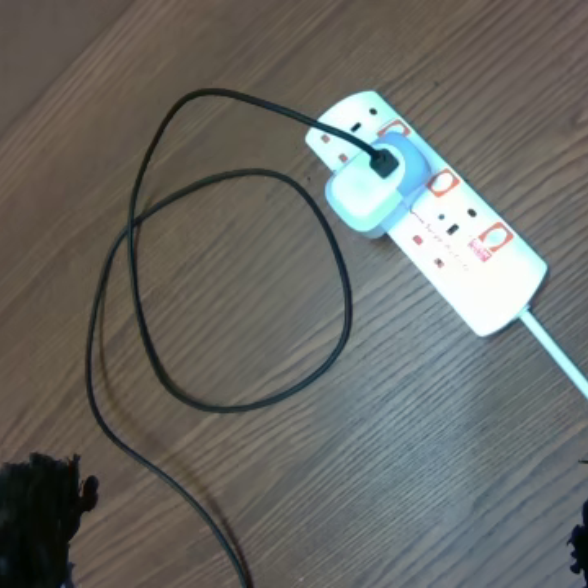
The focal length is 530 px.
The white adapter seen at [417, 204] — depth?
37.2 centimetres.
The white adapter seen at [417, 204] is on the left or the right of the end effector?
Right.
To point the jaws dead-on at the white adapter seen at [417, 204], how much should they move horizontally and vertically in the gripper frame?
Right 5.3 centimetres, then down 2.8 centimetres.
